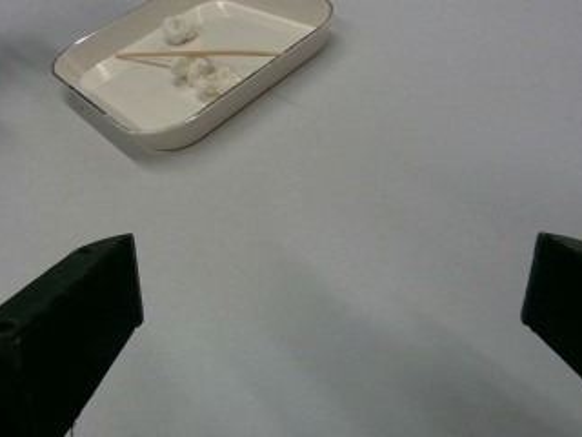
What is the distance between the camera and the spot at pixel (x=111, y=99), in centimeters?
25.0 centimeters

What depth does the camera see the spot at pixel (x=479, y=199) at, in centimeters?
15.6 centimeters

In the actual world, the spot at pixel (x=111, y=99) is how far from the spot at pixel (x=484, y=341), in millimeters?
244 millimeters

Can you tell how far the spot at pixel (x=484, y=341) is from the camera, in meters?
0.123 meters

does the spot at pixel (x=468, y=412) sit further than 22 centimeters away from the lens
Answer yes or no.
No

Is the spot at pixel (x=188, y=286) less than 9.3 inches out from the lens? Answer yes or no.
Yes

